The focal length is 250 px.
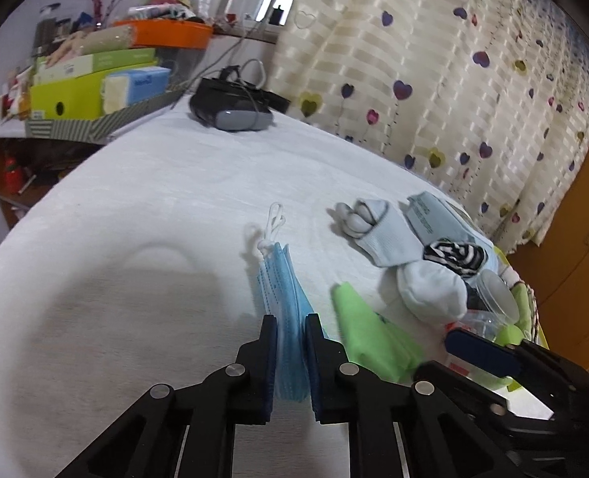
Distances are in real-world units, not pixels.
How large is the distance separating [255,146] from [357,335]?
0.972ft

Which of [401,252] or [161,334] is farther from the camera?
[401,252]

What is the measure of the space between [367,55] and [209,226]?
64.7 centimetres

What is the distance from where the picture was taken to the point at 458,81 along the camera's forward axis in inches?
20.81

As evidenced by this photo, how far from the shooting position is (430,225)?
28.8cm

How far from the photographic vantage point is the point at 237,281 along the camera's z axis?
0.539 ft

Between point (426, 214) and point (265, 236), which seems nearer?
point (265, 236)

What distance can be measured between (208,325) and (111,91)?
414mm

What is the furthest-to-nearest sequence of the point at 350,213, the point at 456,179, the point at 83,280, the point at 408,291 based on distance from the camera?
the point at 456,179 → the point at 350,213 → the point at 408,291 → the point at 83,280

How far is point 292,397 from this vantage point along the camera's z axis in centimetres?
9.5

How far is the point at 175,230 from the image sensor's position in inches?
6.99

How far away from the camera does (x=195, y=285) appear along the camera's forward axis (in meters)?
0.15

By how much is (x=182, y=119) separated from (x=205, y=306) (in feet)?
1.15

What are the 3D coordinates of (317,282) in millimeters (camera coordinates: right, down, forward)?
(18, 34, 190)

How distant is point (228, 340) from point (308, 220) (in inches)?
5.90

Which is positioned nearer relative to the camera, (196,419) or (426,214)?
(196,419)

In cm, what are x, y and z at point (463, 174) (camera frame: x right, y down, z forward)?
(63.4, -25.5, 74.8)

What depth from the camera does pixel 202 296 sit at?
0.477ft

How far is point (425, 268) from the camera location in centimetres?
19.4

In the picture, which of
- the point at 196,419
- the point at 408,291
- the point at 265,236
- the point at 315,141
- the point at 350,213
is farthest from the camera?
the point at 315,141

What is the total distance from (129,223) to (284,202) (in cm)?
15.3

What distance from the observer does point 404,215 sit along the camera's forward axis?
1.155ft

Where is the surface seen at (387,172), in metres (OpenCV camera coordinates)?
(0.194, -0.142, 0.477)
